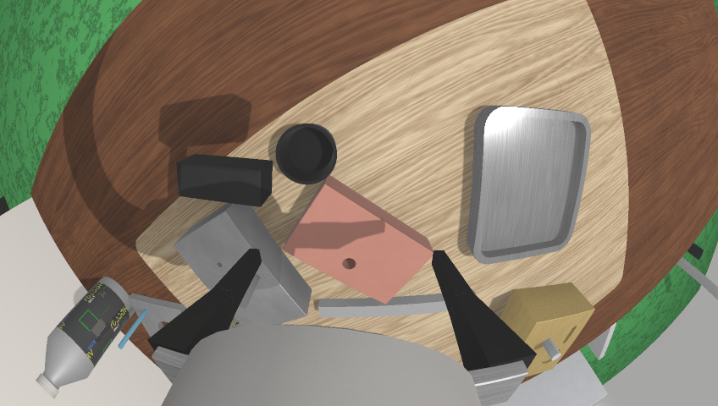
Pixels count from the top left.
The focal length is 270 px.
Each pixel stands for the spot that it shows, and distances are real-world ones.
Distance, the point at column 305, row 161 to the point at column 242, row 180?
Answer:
~2 inches
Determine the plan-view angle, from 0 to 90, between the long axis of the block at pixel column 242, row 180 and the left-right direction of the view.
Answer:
~8°
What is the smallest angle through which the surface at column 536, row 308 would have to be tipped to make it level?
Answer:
~90°
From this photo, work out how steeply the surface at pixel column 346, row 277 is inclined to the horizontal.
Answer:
~0°
